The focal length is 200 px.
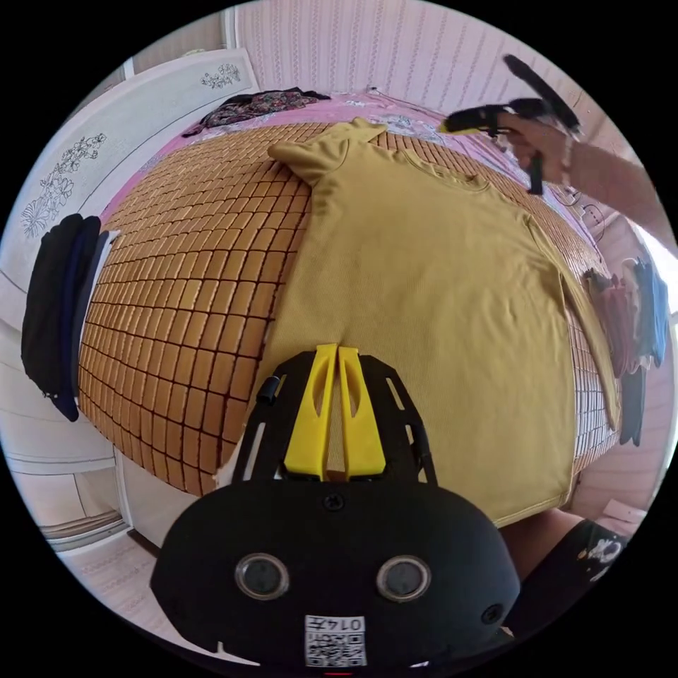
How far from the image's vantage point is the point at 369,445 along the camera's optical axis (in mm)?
67

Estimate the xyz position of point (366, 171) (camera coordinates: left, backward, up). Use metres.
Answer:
(-0.040, -0.241, 0.281)

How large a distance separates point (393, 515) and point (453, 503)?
0.019 meters

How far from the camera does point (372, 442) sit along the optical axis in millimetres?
69

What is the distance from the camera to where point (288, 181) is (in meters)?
0.248

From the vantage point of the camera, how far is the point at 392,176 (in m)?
0.245

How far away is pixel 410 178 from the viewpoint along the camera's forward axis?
254 millimetres

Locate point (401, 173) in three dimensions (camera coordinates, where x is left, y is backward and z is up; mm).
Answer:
(-104, -257, 302)

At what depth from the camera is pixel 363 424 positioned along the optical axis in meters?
0.075

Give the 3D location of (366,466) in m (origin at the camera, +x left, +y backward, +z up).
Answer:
(-0.009, -0.061, -0.041)

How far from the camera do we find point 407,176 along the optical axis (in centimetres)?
25.6

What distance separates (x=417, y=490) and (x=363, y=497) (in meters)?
0.016

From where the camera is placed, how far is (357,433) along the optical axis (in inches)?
2.83

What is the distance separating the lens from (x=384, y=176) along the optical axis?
242mm
